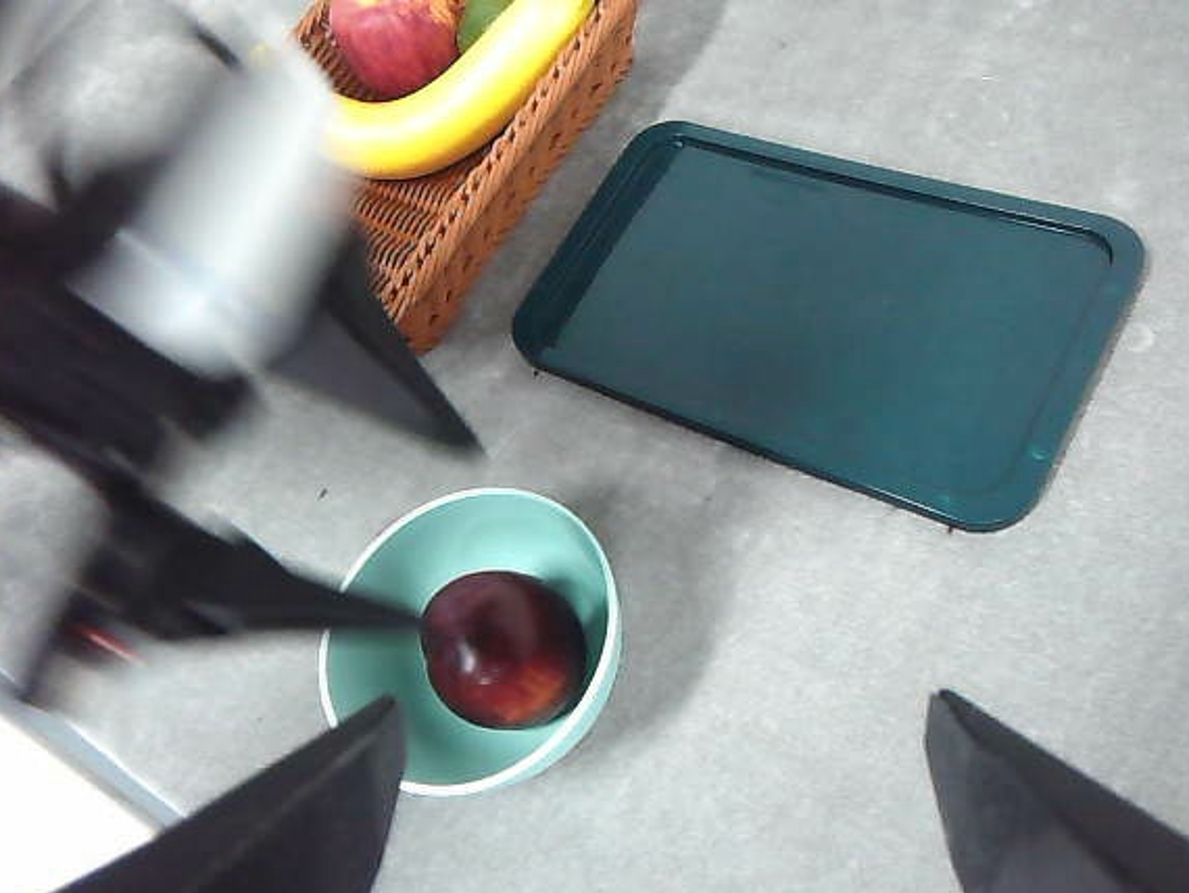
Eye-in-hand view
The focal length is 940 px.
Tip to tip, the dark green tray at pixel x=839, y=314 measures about 10.6 in.
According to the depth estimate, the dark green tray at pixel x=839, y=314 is 17.3 in from the camera.
